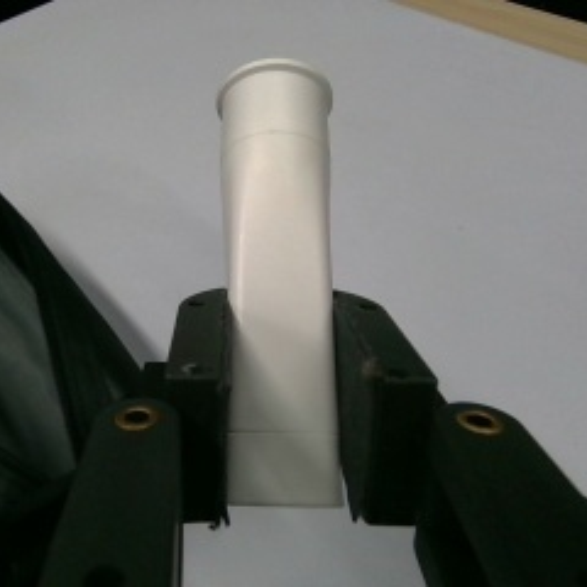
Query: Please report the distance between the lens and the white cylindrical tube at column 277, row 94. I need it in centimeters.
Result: 11.6 cm
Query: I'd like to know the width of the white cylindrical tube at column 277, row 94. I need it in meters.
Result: 0.019 m
